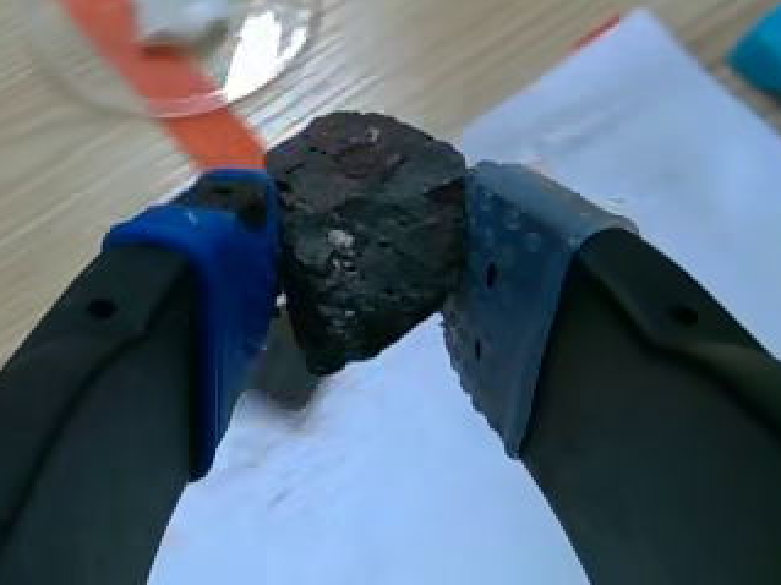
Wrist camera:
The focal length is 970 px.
(1) Is the breadth of the dark rock at 373,248 smaller than 4.5 centimetres?
[A] Yes
[B] No
Solution: [A]
